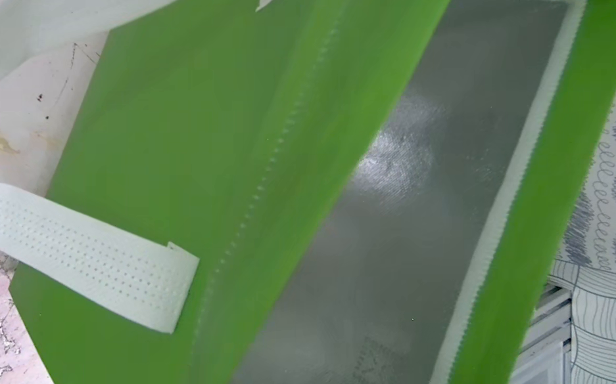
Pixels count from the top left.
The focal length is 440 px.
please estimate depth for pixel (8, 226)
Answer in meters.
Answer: That's 0.120 m.
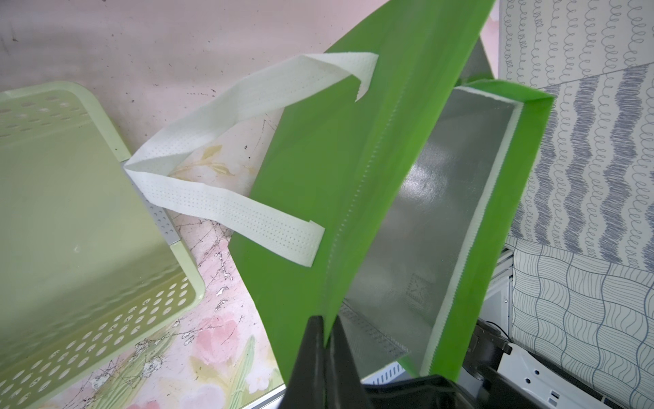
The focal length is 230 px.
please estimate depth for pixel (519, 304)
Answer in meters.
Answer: That's 0.638 m.
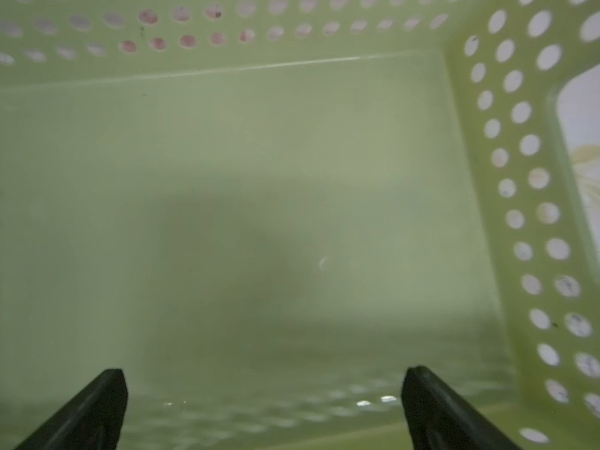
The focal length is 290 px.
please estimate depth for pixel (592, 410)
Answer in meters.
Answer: That's 0.141 m.
